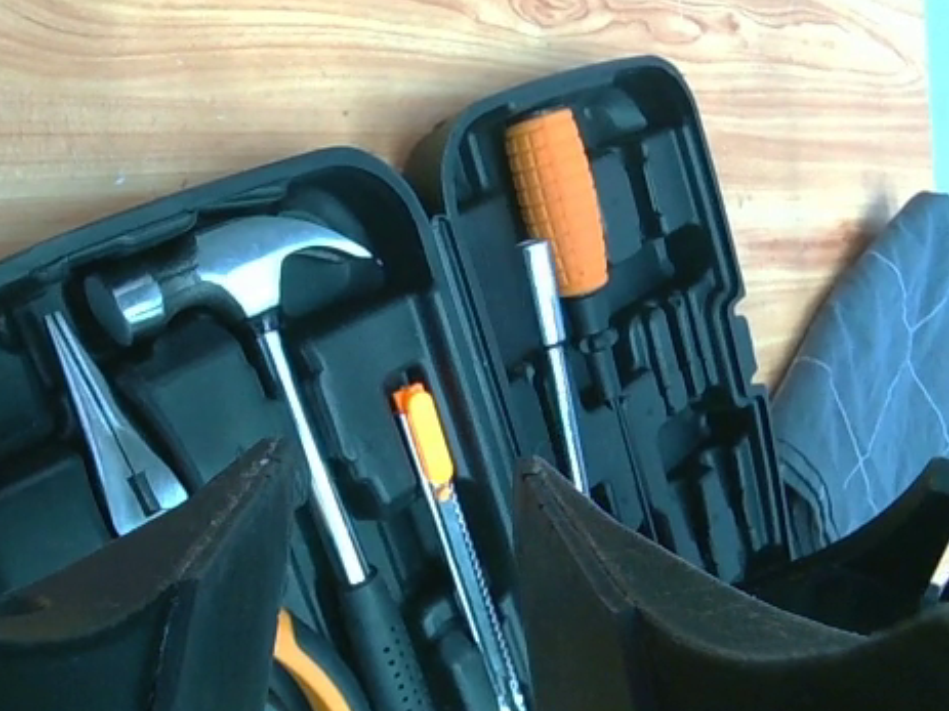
Estimate the orange handle near (544, 144)'s real width, not how big it looks in the image. (Unit: centimeters) Digits only.
Answer: 2.5
How long is it, the orange handle near (544, 144) in centimeters? Digits only.
Answer: 6.1
Please estimate how far the perforated black handle near (380, 638) lies from the orange handle near (544, 144). (Unit: centimeters) Digits only.
Answer: 16.3
Need depth of the orange handle near (544, 144) from the camera. (Unit: centimeters) Digits only.
Answer: 26.2
